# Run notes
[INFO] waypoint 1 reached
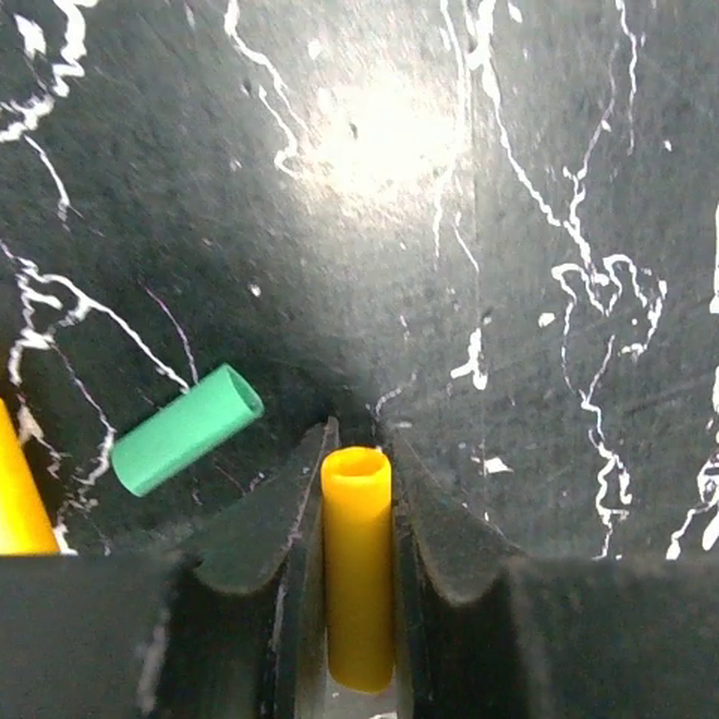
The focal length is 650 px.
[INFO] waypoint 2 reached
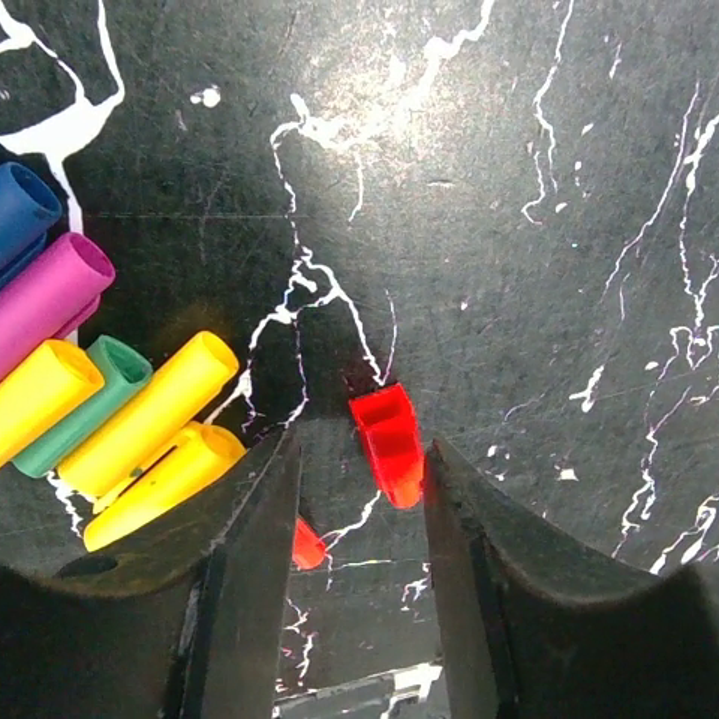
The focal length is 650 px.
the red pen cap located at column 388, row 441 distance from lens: 15 centimetres.
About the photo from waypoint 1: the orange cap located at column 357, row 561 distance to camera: 10 centimetres.
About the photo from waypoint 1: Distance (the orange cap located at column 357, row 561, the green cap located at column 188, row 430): 5 centimetres.
